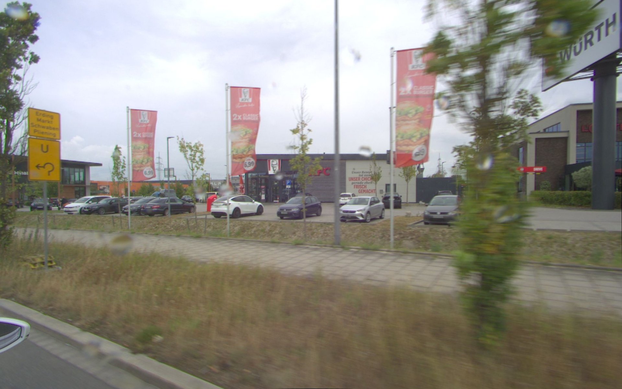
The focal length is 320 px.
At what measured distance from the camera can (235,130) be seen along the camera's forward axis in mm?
14604

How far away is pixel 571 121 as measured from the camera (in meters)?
31.8

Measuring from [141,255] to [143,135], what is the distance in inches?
521

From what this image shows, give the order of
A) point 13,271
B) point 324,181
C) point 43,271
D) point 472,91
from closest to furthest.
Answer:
1. point 472,91
2. point 43,271
3. point 13,271
4. point 324,181

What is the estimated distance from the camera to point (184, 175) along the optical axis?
17.3m

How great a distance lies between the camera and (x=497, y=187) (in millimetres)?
2716

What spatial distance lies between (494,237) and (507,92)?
113 centimetres

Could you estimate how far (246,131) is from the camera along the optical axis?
1467 cm

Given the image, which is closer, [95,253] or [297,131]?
[95,253]

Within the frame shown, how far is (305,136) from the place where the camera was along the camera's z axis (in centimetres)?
1369

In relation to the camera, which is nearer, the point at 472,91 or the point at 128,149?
the point at 472,91

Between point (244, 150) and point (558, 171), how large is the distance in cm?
3356

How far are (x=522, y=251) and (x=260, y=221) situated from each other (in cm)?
1843

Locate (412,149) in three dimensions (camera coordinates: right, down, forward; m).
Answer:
(3.58, -1.74, 11.30)

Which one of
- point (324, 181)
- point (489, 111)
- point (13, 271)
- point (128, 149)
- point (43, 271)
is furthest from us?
point (324, 181)

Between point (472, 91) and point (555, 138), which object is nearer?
point (472, 91)

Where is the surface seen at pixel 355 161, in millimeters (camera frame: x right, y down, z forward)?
(5664, -4722, 40567)

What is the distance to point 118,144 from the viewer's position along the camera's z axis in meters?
20.4

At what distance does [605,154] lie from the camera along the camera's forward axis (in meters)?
21.6

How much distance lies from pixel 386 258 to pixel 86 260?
6.82 meters

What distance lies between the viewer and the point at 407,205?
33.6 m

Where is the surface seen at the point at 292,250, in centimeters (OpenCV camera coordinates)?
(-48, 123, 814)

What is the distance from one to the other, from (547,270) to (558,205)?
86.2 ft
